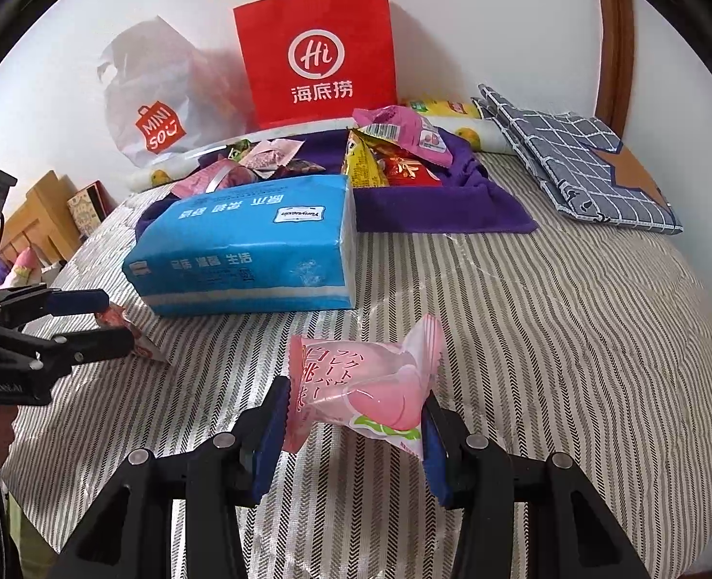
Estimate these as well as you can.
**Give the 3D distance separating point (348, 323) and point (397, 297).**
around 3.6 cm

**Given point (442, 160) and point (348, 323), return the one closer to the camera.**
point (348, 323)

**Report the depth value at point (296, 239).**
around 14.5 cm

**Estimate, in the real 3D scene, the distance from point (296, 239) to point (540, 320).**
around 15.5 cm

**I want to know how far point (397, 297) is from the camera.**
around 18.6 cm

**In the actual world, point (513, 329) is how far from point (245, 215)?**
around 17.3 cm

